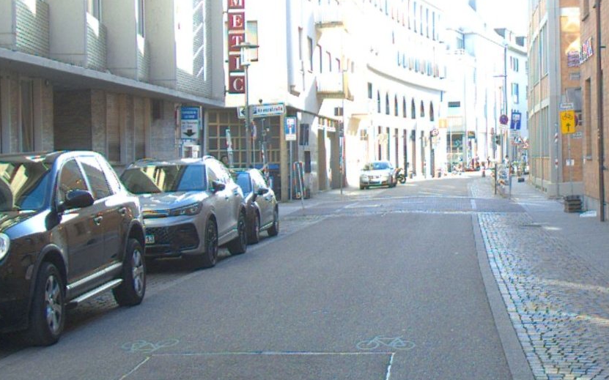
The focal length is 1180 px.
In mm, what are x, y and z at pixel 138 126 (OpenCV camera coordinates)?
(-3845, -1412, 27872)

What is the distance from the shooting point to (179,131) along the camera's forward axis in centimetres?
2989

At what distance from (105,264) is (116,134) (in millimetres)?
14475

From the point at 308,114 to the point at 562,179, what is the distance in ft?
41.4

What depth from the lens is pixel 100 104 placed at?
999 inches

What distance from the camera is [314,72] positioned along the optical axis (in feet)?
180

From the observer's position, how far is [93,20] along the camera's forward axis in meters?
23.2

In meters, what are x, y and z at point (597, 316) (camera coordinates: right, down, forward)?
(2.84, 1.17, 11.30)

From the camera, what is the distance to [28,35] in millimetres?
19746

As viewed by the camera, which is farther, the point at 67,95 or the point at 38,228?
the point at 67,95

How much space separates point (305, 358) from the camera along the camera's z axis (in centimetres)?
946

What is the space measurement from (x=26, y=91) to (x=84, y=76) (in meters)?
1.06

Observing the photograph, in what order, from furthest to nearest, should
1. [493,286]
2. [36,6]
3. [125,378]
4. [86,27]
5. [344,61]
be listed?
1. [344,61]
2. [86,27]
3. [36,6]
4. [493,286]
5. [125,378]

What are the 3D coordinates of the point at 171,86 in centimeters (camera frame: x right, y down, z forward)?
(-319, -239, 2897)

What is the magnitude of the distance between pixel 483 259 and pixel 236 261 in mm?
3896

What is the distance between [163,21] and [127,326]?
1808cm

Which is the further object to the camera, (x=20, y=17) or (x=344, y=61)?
(x=344, y=61)

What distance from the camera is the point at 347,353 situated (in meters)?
9.53

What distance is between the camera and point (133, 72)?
25.4 m

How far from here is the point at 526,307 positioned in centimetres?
1215

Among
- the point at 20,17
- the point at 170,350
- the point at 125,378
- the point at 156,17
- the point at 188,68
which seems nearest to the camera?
the point at 125,378

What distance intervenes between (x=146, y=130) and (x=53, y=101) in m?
6.48

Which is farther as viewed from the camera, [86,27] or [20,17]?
[86,27]
